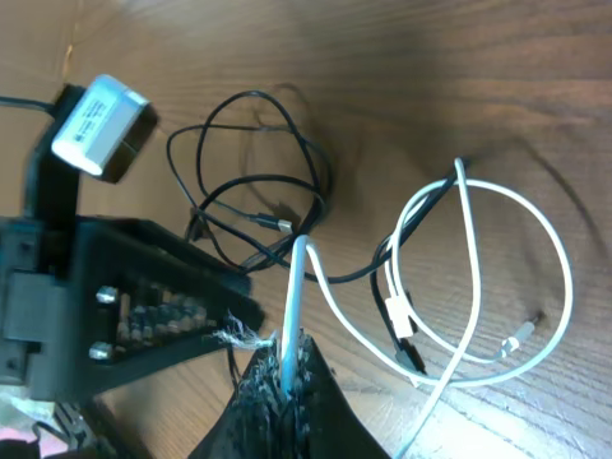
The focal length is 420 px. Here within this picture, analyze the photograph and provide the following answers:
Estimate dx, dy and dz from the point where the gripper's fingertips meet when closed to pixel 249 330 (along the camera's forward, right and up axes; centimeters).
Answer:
(8.4, -1.7, -0.9)

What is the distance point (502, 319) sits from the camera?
244mm

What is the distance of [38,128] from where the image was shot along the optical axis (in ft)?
2.762

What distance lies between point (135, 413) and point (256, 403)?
0.511 m

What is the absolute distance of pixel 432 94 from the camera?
291mm

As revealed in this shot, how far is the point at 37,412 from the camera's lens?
3.146ft

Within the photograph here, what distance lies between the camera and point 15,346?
14.8 cm

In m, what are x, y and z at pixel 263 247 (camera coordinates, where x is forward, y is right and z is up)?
(0.381, -0.040, -0.017)

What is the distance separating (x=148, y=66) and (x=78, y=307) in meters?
0.548

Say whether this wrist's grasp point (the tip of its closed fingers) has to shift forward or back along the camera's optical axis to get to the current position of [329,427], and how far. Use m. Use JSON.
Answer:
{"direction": "back", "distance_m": 0.033}

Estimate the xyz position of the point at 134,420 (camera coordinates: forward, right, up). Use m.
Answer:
(0.493, -0.211, -0.235)

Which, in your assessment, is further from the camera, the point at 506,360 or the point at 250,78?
the point at 250,78

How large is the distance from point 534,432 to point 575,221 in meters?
0.114

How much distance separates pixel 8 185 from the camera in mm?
819

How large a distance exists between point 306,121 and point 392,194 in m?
0.113

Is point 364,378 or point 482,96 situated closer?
point 482,96

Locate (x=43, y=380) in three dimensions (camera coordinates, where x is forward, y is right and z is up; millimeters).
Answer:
(144, -96, -55)

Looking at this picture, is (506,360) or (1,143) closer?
(506,360)

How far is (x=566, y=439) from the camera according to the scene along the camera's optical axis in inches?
8.57

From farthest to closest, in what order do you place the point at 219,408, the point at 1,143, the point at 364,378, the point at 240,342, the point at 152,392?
the point at 1,143 → the point at 152,392 → the point at 219,408 → the point at 364,378 → the point at 240,342

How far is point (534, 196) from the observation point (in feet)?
0.792

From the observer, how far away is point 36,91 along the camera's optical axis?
0.832m

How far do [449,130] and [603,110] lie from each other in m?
0.081

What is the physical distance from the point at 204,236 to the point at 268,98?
0.160 meters

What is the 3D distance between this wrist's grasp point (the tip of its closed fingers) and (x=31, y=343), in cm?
11.2

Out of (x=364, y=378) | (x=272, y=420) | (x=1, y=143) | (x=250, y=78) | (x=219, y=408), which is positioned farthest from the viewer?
(x=1, y=143)

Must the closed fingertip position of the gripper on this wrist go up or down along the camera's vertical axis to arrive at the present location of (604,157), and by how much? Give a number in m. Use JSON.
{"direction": "up", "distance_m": 0.072}
